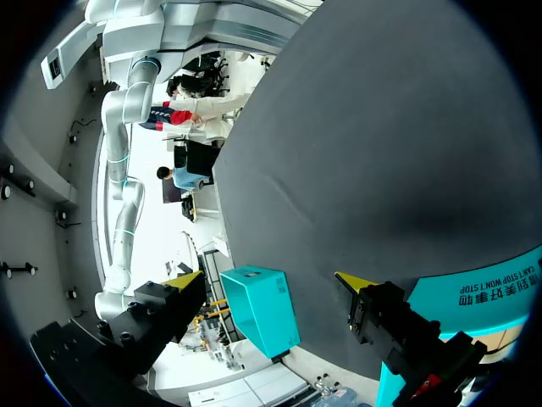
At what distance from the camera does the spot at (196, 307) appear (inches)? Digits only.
3.3
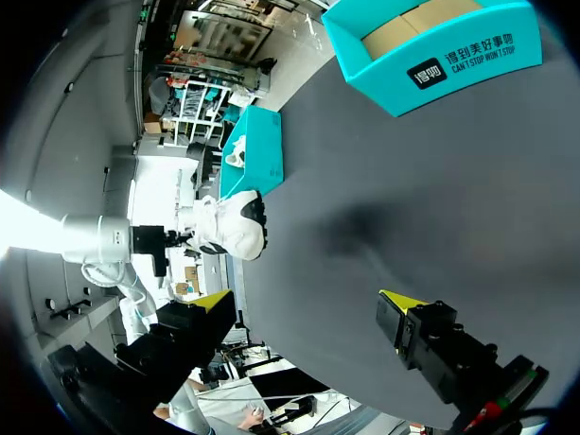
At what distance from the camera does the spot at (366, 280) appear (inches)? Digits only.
14.3
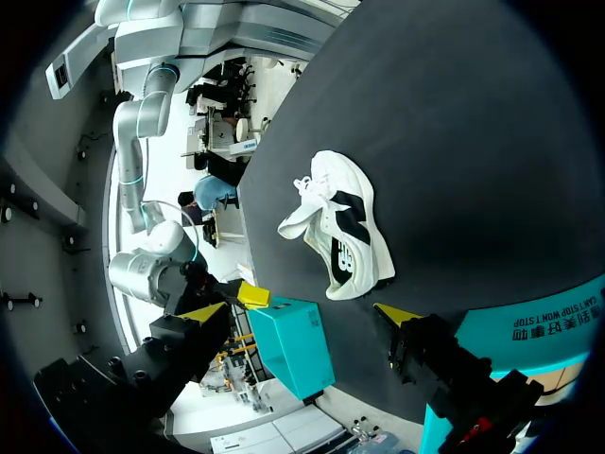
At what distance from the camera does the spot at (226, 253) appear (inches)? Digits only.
121.7
